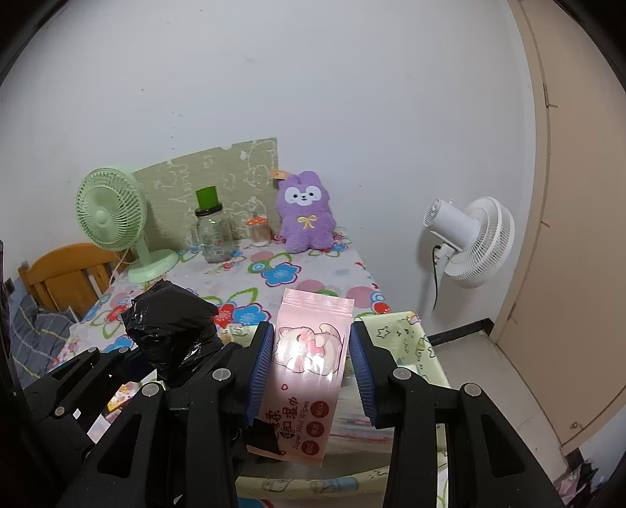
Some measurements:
If a grayscale depth render shows close things white and distant things black, which would be blacker, the cartoon tissue pack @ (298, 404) or the purple plush?
The purple plush

Suppose a depth sensor read the purple plush as exactly as far away as the cartoon tissue pack, and the reading for the cartoon tissue pack was accurate. Was the reading for the purple plush too high or too low?
Too low

Reading the picture downward from its upper edge, which comes last, the purple plush or the cartoon tissue pack?
The cartoon tissue pack

